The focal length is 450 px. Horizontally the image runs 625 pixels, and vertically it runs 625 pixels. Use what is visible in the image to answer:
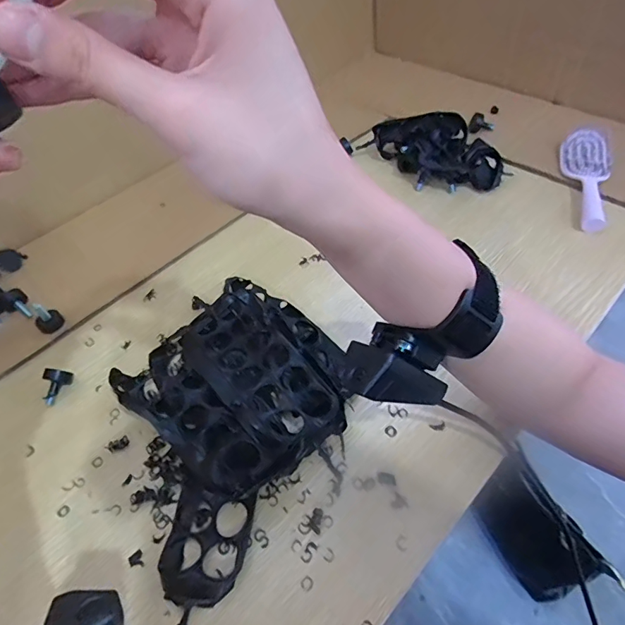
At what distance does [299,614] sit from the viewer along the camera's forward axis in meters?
0.30

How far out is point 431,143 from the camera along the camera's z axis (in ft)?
1.92

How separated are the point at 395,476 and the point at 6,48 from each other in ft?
1.10

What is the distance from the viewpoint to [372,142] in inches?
24.57

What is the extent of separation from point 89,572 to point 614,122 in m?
0.79

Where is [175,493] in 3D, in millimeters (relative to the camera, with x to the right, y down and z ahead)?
(-108, 143, 353)

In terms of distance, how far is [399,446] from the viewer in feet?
1.20

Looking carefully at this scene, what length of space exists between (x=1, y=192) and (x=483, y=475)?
598mm

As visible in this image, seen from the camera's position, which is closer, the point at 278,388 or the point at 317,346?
the point at 278,388

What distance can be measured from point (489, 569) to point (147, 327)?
88.1 cm

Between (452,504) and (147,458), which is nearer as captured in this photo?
(452,504)

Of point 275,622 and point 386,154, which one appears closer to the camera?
point 275,622

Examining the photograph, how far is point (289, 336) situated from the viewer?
1.316 feet

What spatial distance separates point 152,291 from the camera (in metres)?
0.50

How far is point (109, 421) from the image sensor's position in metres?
0.40

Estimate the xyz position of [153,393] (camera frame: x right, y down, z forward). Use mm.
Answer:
(-147, 75, 413)

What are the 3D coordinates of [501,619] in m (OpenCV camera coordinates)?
(0.373, 0.607, 0.885)

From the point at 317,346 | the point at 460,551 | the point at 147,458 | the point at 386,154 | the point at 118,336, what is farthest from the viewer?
the point at 460,551

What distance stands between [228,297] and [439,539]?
0.929 feet

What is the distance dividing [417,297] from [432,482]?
7.24 inches

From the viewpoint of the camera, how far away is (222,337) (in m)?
0.42

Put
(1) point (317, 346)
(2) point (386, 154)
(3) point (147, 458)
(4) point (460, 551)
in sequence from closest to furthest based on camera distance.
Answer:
1. (3) point (147, 458)
2. (1) point (317, 346)
3. (2) point (386, 154)
4. (4) point (460, 551)

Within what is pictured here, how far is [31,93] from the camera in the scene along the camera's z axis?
170 millimetres
